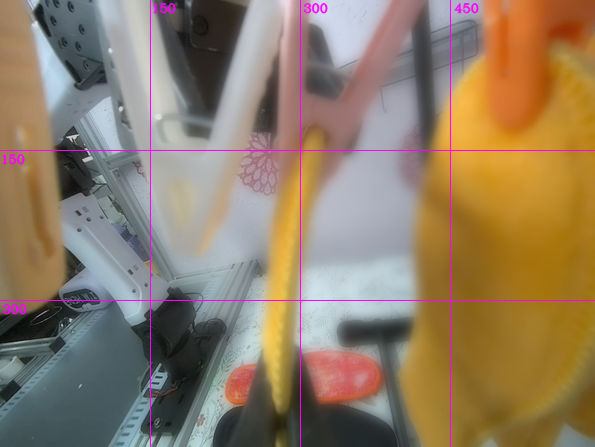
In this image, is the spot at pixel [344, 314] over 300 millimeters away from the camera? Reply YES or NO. YES
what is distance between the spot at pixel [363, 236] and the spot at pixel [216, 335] About 413 millimeters.
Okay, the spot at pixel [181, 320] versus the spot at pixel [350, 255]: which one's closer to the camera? The spot at pixel [181, 320], it seems.
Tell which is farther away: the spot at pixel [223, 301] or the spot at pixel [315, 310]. The spot at pixel [223, 301] sits farther back.
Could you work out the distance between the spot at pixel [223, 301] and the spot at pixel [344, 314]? approx 300 millimeters
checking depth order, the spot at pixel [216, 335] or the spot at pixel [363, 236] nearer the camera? Going with the spot at pixel [216, 335].
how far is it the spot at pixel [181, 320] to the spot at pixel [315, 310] roughly 249 millimeters
